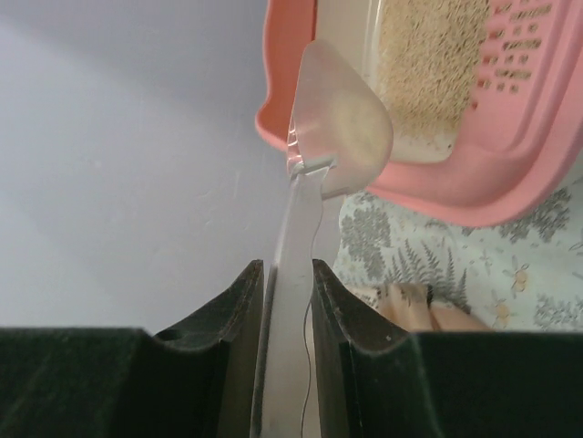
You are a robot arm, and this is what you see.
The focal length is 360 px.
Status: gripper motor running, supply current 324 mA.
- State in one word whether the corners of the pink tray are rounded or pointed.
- Rounded
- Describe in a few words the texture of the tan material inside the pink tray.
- Grainy, like small granules
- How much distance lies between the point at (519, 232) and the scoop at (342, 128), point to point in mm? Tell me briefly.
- From the point at (519, 232) to the scoop at (342, 128) it is 191mm.
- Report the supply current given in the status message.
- 324 mA
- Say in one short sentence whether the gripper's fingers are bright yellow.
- No, the gripper's fingers are black.
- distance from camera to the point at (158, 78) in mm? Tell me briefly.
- From the viewpoint of this photo, the point at (158, 78) is 694mm away.
